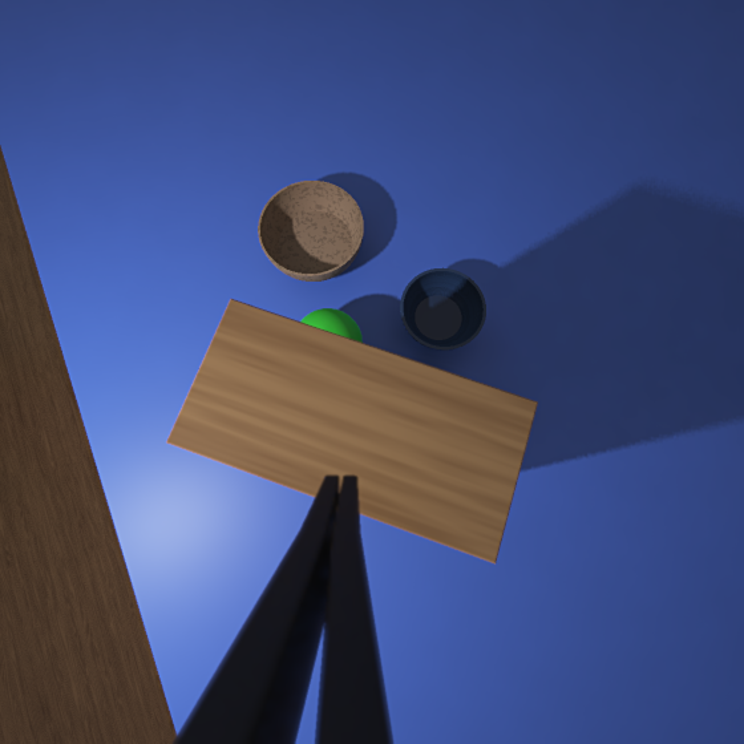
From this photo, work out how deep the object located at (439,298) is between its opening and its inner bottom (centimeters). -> 3
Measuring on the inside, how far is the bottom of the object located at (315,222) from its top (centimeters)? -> 3
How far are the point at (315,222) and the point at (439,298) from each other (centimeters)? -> 16
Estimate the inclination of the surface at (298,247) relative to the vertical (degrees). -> 90
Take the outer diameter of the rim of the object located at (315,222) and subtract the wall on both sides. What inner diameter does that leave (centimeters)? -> 10
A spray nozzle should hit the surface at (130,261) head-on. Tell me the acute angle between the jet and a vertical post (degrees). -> 0
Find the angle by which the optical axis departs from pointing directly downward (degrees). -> 11
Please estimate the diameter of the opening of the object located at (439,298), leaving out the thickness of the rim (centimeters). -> 8
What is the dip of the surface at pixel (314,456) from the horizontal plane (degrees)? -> 0
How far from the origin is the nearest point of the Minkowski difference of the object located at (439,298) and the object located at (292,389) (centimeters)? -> 7
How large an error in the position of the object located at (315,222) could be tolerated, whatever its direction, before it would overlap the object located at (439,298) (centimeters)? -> 6
